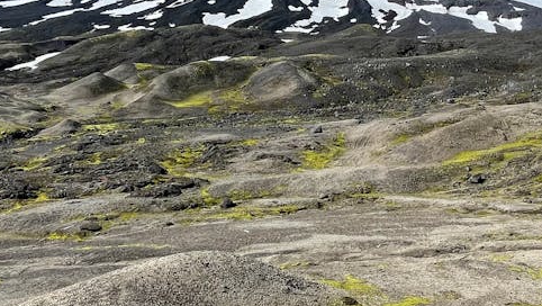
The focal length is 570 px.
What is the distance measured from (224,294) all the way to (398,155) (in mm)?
36466

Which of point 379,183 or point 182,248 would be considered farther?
point 379,183

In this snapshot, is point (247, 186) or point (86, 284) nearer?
point (86, 284)

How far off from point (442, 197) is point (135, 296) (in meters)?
30.7

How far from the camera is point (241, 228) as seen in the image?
39.6 meters

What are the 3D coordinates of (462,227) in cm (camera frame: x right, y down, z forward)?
(1176, 460, 3431)

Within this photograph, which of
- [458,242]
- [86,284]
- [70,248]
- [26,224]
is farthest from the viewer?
[26,224]

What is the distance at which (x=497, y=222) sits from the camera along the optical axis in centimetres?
3536

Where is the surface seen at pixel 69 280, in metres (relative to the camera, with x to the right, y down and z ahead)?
(-9.61, 6.11, 29.98)

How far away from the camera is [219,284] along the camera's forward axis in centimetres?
2137

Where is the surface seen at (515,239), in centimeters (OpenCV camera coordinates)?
(1355, 480, 3072)

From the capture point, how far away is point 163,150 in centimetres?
7066

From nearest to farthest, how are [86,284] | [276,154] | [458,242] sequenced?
[86,284] < [458,242] < [276,154]

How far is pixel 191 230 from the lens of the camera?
40.7m

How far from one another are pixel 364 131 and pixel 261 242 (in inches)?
1249

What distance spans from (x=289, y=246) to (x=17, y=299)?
13.6 meters

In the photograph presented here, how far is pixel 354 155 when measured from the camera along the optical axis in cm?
5876

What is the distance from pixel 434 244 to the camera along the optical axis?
102ft

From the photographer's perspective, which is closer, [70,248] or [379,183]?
[70,248]

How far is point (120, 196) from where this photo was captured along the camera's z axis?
51.7m

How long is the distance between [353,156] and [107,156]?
29.2 meters

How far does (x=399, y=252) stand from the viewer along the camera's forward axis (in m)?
30.3

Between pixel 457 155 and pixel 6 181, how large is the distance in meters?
42.9
